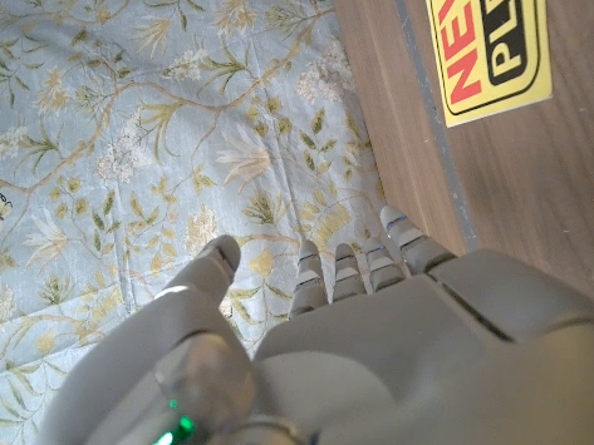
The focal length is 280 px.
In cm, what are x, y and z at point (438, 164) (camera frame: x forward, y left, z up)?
(25.5, -13.2, 4.9)

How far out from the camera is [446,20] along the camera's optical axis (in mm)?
190

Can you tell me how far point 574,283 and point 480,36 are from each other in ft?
0.444

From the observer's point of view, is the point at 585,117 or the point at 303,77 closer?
the point at 585,117

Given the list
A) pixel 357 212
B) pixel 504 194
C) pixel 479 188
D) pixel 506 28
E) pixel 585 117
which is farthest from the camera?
pixel 357 212

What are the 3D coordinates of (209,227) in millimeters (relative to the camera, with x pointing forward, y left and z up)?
(498, 154, -9)

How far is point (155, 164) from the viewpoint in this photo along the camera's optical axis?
1.804 feet

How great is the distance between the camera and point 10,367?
0.529 meters

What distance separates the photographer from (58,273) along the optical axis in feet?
1.810

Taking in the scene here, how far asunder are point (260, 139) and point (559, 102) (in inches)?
17.66

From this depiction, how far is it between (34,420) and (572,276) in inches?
29.85

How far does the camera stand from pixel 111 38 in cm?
64.4

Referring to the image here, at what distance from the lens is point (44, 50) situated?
2.188ft

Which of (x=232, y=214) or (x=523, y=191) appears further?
(x=232, y=214)

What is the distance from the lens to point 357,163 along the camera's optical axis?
1.606ft

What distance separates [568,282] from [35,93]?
0.930m

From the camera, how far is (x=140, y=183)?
21.80 inches

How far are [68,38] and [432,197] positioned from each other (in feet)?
2.752

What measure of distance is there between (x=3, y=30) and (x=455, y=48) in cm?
101.0

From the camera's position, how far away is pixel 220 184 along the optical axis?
50.4cm

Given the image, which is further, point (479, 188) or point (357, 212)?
point (357, 212)

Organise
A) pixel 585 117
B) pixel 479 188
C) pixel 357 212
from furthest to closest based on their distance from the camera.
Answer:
pixel 357 212 → pixel 479 188 → pixel 585 117

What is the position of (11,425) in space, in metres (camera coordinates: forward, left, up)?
(0.507, 0.500, -0.329)
